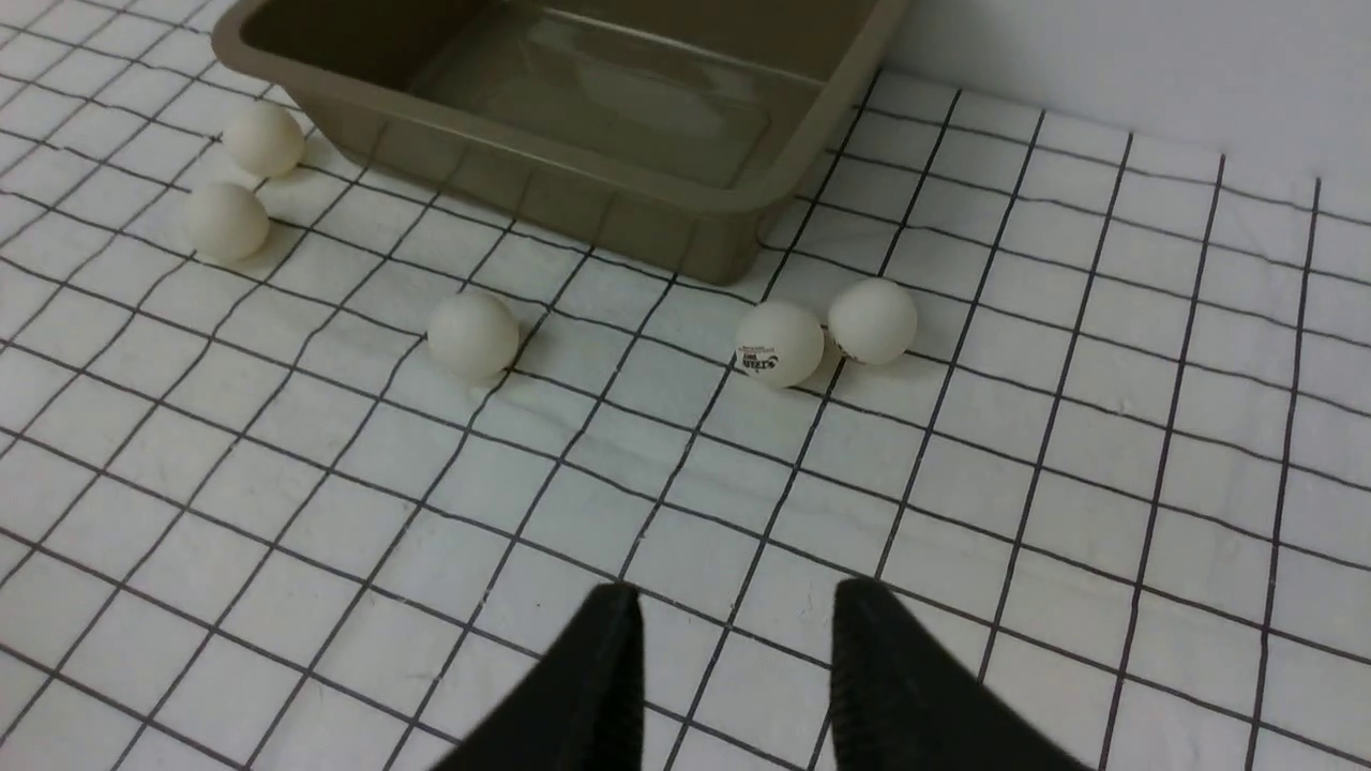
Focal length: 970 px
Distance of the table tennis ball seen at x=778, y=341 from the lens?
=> about 42.0 centimetres
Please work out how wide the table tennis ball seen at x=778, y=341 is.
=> about 3.9 centimetres
